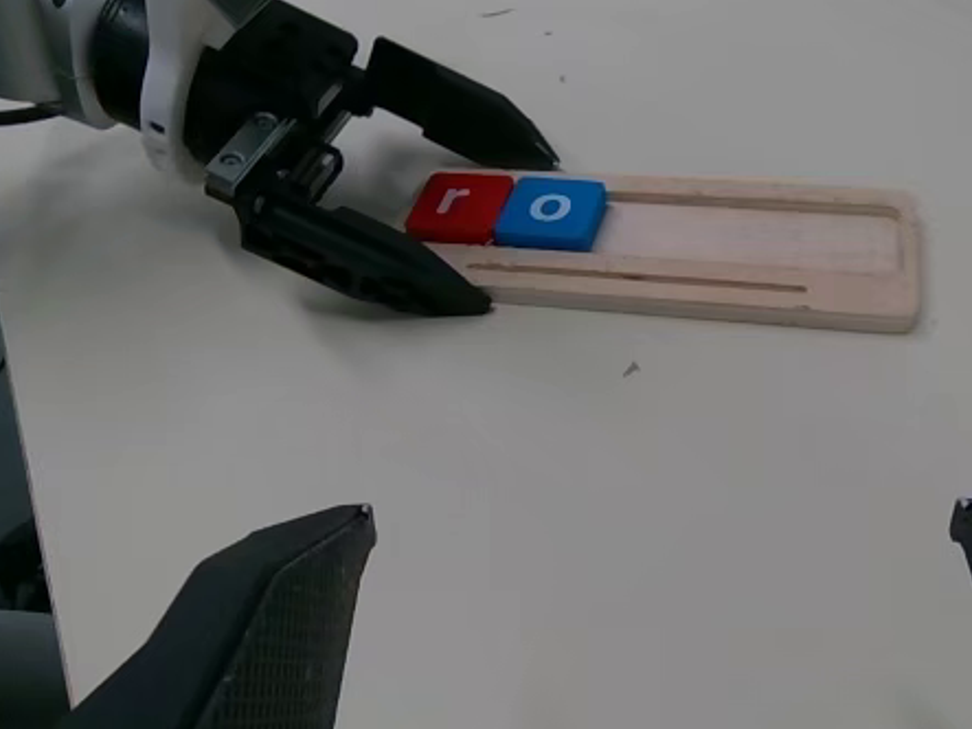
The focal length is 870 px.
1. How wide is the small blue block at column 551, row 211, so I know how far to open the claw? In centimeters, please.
It measures about 3.3 centimeters.
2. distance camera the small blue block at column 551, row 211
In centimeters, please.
Close to 28.2 centimeters.
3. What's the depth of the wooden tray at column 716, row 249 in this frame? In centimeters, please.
27.3 centimeters or so.
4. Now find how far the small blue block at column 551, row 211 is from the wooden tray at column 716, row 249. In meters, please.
Just about 0.055 meters.
